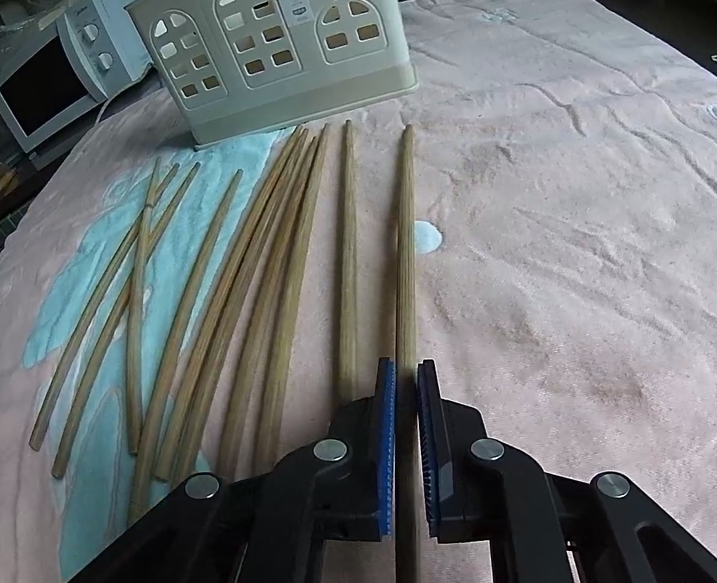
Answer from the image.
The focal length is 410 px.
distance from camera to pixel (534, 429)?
The depth is 0.119 meters.

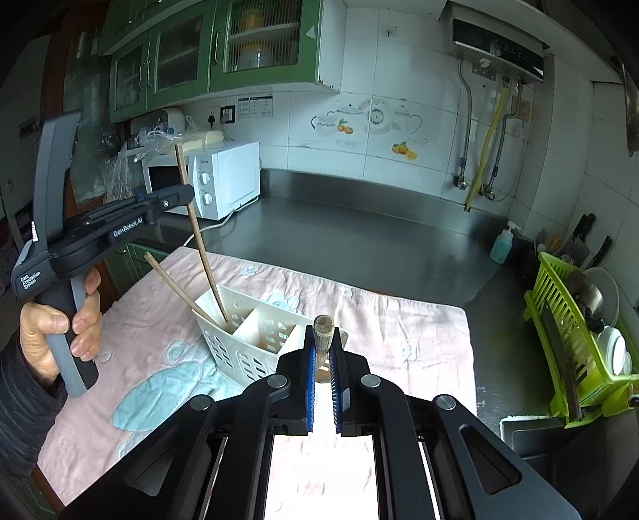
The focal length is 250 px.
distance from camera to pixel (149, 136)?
The depth is 0.695 meters.

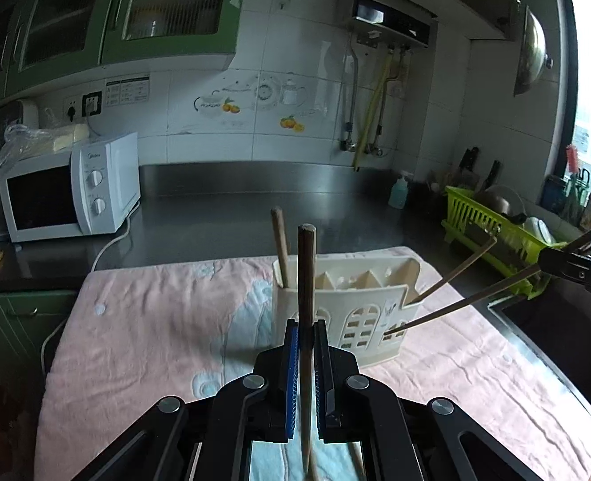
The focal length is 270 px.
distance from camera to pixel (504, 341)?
The depth is 0.398 meters.

